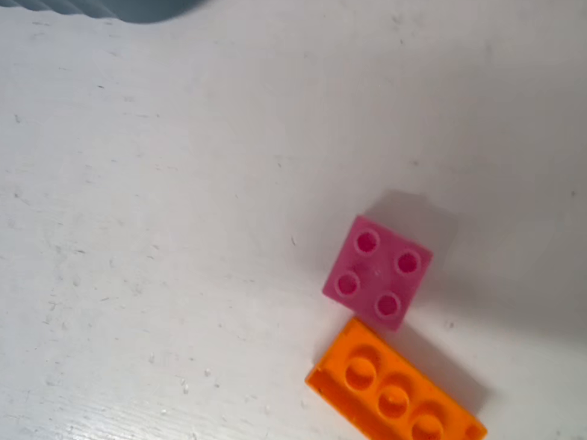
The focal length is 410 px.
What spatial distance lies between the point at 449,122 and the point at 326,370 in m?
0.106

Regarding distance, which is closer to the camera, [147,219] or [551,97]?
[551,97]

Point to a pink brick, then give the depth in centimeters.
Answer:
(377, 272), 14.9 centimeters

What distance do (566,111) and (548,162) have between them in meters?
0.020

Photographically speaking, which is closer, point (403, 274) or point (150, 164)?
point (403, 274)

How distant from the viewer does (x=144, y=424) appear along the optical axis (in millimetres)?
180

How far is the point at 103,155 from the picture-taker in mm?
193

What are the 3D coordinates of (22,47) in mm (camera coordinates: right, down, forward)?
(-129, -76, 205)

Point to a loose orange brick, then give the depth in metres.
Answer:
(395, 404), 0.154 metres

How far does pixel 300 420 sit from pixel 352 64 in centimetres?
14.3

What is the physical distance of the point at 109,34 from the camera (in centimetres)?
19.7

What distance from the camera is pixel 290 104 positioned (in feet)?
0.588

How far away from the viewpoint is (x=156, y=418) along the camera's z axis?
0.179m

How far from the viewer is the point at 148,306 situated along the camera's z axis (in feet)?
0.602

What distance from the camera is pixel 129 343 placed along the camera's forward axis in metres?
0.184

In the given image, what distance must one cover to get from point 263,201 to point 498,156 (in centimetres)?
9.7

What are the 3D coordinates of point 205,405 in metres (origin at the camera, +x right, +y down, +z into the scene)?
(-0.039, 0.078, 0.175)

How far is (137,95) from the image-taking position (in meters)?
0.192

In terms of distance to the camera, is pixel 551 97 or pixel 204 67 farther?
pixel 204 67
